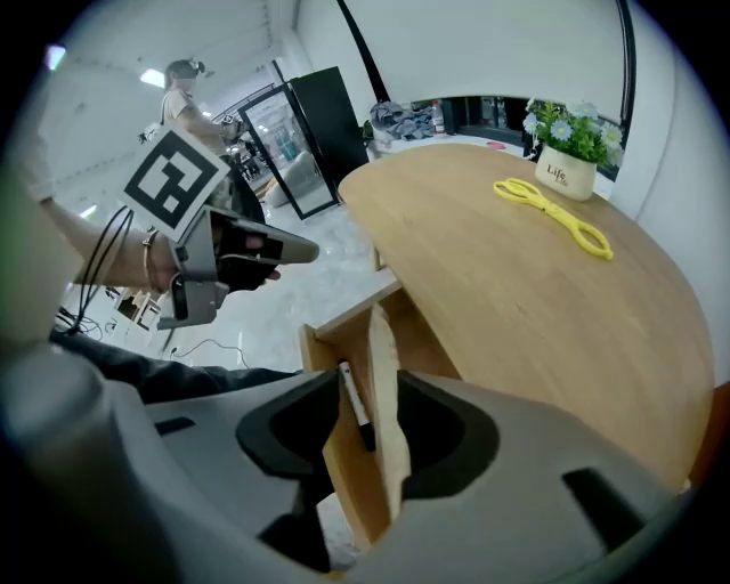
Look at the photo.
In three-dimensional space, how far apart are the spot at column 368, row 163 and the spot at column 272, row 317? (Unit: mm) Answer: 876
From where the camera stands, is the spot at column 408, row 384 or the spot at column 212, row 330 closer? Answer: spot at column 408, row 384
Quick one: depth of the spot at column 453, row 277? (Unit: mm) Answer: 174
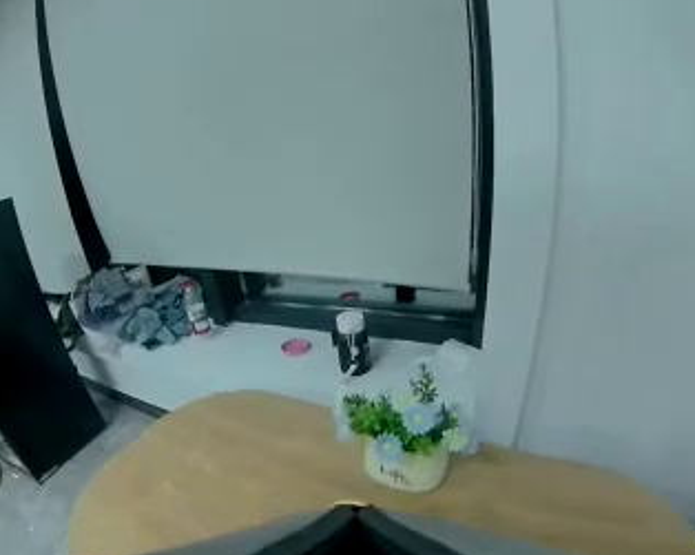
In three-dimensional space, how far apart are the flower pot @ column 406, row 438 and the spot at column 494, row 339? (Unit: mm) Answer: 284
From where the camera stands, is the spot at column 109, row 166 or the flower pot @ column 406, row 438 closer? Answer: flower pot @ column 406, row 438
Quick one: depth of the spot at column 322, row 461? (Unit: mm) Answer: 492
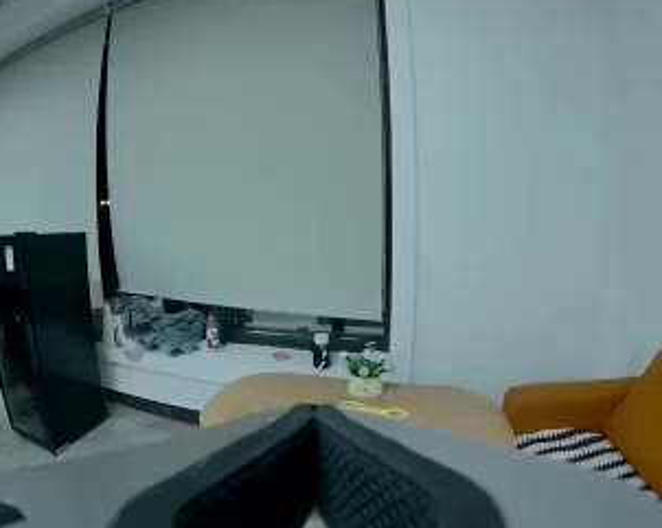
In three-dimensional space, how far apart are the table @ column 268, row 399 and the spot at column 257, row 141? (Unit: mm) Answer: 1179
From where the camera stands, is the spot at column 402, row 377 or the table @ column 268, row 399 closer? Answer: table @ column 268, row 399
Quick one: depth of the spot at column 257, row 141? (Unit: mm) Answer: 1543
